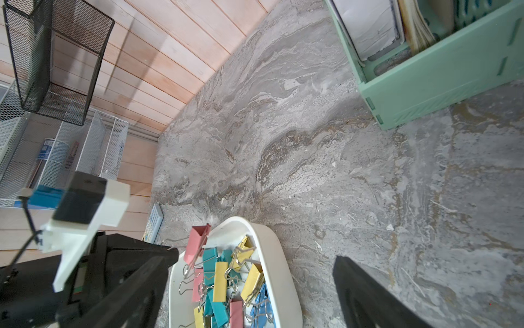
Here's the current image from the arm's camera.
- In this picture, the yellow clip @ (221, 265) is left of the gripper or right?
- Left
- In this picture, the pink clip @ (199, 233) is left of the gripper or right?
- Left
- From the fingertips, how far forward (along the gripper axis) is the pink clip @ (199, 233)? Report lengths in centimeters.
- 11 cm
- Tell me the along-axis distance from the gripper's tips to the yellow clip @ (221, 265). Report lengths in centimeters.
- 14 cm
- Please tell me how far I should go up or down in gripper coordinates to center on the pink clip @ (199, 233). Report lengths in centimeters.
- Down 10 cm
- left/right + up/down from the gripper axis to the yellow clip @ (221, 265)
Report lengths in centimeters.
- Left 5 cm; down 19 cm
